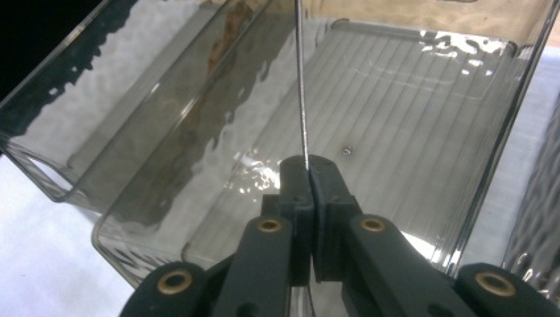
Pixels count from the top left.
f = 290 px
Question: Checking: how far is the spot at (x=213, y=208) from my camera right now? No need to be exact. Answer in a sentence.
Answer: The spot at (x=213, y=208) sits about 221 mm away.

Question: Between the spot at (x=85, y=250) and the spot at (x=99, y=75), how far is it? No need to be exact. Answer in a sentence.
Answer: They're about 174 mm apart.

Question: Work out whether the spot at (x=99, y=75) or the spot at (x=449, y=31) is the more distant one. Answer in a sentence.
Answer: The more distant is the spot at (x=99, y=75).

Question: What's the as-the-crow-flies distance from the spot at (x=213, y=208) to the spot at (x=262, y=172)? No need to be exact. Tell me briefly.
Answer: Roughly 46 mm.

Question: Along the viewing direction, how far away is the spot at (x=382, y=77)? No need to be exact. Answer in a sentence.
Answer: It's 231 mm away.

